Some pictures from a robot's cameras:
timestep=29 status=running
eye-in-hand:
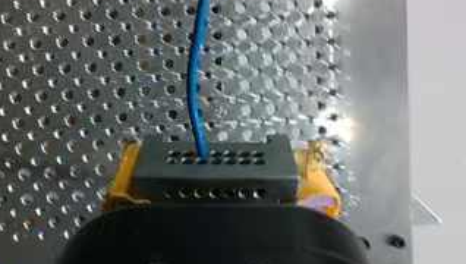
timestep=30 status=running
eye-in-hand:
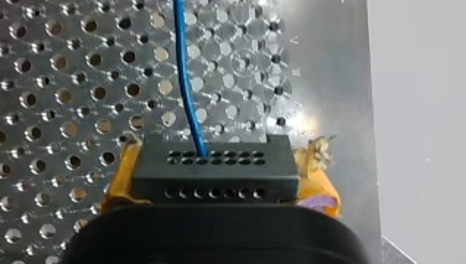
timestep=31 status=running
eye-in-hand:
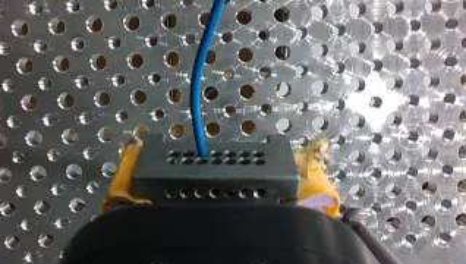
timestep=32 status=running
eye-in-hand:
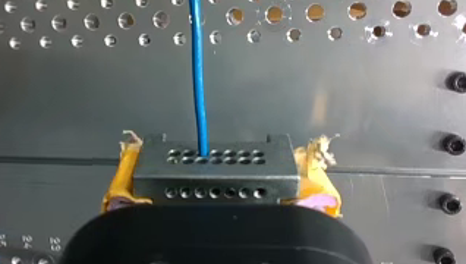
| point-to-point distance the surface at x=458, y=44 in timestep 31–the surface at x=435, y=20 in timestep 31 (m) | 0.018 |
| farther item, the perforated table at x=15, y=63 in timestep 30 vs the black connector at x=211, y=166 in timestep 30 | perforated table |
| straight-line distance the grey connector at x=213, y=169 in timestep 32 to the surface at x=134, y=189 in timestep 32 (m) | 0.022 |
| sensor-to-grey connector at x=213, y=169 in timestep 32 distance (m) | 0.117 |
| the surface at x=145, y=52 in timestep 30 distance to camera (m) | 0.269 |
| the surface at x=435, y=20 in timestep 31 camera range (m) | 0.247 |
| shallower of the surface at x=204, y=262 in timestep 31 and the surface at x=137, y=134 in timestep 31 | surface at x=204, y=262 in timestep 31 |
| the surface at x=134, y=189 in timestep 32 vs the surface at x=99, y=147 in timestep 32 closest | surface at x=134, y=189 in timestep 32 |
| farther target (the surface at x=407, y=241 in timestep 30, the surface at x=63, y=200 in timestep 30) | surface at x=407, y=241 in timestep 30 |
